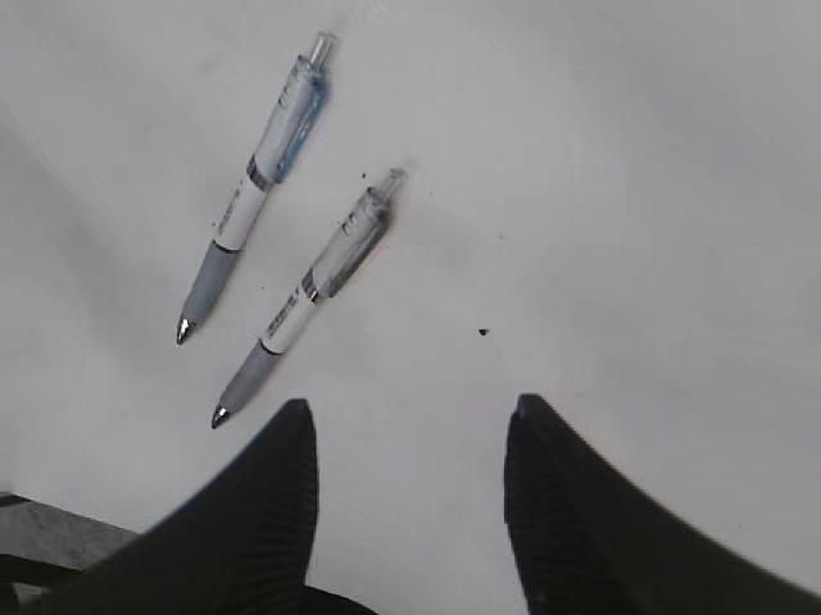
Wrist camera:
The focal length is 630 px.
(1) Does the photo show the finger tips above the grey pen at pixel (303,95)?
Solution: No.
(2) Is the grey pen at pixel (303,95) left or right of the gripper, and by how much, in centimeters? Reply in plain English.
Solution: Lining my fingers up with the grey pen at pixel (303,95) takes a sideways move of 3.7 cm left.
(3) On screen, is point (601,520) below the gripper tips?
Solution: Yes.
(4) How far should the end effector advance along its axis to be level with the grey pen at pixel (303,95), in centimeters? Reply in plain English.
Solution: Measured along the approach axis, the fingertips are short of the grey pen at pixel (303,95) by 15.2 cm.
